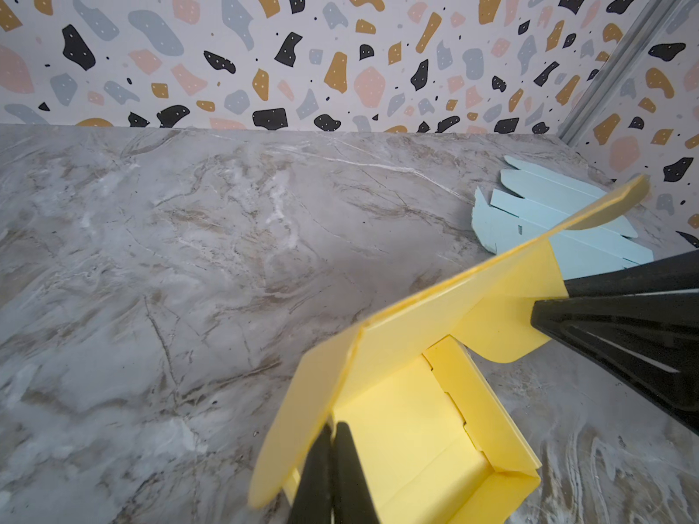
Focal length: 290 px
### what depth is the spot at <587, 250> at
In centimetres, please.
43.8

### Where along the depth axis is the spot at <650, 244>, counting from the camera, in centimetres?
48.3

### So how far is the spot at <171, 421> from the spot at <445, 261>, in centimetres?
31.5

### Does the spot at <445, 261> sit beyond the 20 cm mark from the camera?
yes

